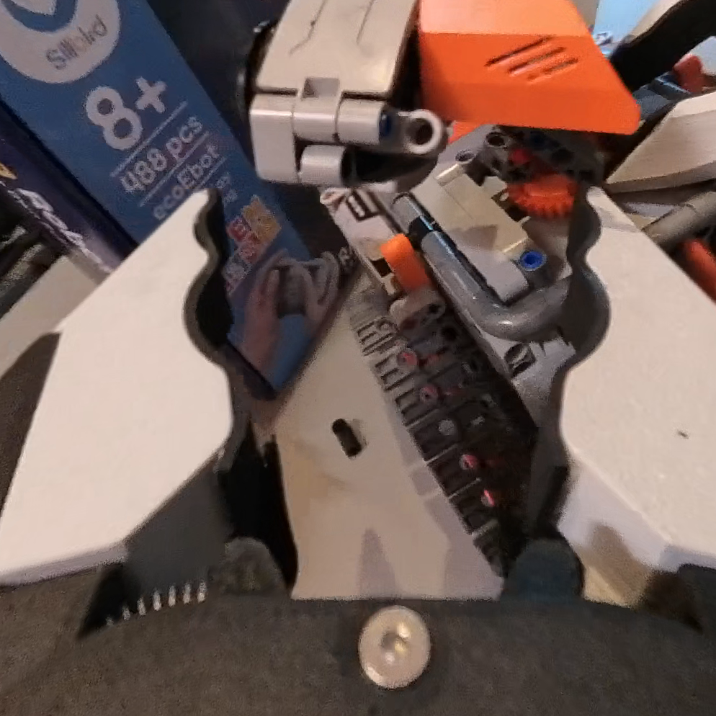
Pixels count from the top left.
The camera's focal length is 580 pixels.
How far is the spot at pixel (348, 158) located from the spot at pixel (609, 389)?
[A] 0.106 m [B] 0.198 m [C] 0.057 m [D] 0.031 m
C
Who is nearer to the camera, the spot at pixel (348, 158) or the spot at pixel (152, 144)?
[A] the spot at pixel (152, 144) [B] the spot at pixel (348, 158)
B
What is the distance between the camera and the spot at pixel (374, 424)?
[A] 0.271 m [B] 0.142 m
A
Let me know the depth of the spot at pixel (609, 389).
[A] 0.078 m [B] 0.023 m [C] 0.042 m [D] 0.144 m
A
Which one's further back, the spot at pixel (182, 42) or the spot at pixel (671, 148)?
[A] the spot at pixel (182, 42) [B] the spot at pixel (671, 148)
A
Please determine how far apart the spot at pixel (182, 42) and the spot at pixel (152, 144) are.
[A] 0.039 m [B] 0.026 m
A
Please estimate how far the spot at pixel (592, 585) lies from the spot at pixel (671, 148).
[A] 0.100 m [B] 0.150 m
A
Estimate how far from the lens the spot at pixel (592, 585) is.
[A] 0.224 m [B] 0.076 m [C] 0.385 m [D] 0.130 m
B
